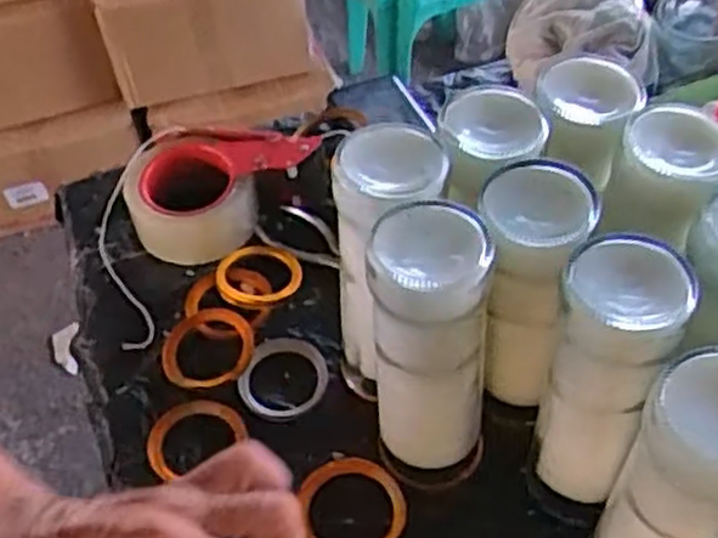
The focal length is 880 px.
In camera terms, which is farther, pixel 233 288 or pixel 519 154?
pixel 233 288

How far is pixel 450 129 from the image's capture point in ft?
1.732

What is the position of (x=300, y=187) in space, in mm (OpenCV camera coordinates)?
(-49, -69, 744)

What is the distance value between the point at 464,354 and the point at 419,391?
39 mm

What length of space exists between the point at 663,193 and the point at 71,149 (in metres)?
1.246

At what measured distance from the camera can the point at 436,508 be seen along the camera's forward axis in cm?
59.0

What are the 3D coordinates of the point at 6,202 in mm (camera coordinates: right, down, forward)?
(-630, -119, 1579)

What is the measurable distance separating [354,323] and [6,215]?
1.192m

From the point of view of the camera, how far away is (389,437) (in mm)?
557

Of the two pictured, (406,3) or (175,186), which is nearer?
(175,186)

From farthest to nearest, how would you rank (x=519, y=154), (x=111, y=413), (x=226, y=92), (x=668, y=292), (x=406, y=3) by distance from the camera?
(x=226, y=92) > (x=406, y=3) > (x=111, y=413) > (x=519, y=154) > (x=668, y=292)

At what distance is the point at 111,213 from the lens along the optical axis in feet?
2.465

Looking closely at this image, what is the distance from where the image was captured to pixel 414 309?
467 mm

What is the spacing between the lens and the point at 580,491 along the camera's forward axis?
554mm

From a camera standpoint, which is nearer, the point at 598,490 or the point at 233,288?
the point at 598,490

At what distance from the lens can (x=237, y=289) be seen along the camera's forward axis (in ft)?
2.281

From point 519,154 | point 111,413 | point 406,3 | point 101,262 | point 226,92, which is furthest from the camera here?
point 226,92

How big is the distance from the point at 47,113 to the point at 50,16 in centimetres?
17.7

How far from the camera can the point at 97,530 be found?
342 millimetres

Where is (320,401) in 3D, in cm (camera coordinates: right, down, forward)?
(-2.8, 9.6, 63.6)

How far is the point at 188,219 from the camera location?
71.0 cm

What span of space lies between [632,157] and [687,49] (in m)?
0.427

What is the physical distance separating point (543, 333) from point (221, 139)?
1.152ft
